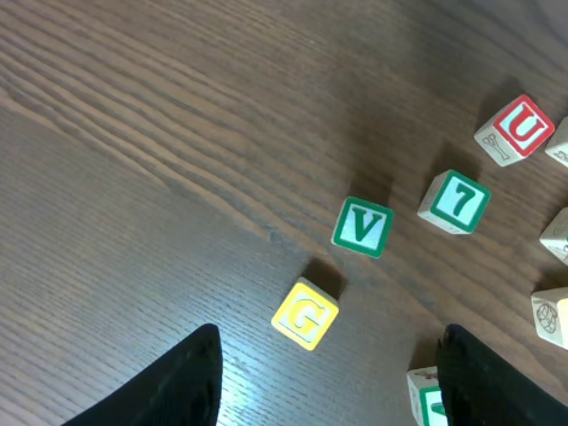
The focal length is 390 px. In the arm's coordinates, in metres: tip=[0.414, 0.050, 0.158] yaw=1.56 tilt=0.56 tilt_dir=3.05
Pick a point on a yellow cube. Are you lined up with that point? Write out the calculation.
Yellow cube: at (306, 313)
Spot straight below the gripper: (313, 289)
Offset right in the picture ≈ -0.003 m
Offset up in the picture ≈ -0.013 m
Picture right, in the arm's axes = (cos(yaw), sin(yaw)) = (cos(1.56), sin(1.56)) = (0.011, 1.000)
Picture up, in the arm's axes = (-sin(yaw), cos(yaw)) = (-1.000, 0.011)
Move = offset right × picture right + offset up × picture up = -0.003 × (0.011, 1.000) + (-0.013) × (-1.000, 0.011) = (0.013, -0.003) m
Goal = tip + move = (0.414, 0.050) + (0.013, -0.003) = (0.427, 0.047) m
Distance to move = √(0.013² + (-0.003)²) = 0.013 m
Lined up (within 0.02 m)? 0.013 < 0.02, so yes
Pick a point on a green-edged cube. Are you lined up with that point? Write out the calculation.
Green-edged cube: at (457, 198)
Spot straight below the gripper: (313, 289)
Offset right in the picture ≈ 0.086 m
Offset up in the picture ≈ 0.055 m
Picture right, in the arm's axes = (cos(yaw), sin(yaw)) = (cos(1.56), sin(1.56)) = (0.011, 1.000)
Picture up, in the arm's axes = (-sin(yaw), cos(yaw)) = (-1.000, 0.011)
Move = offset right × picture right + offset up × picture up = 0.086 × (0.011, 1.000) + 0.055 × (-1.000, 0.011) = (-0.054, 0.087) m
Goal = tip + move = (0.414, 0.050) + (-0.054, 0.087) = (0.360, 0.137) m
Distance to move = √((-0.054)² + 0.087²) = 0.102 m
Lined up (within 0.02 m)? 0.102 ≥ 0.02, so no
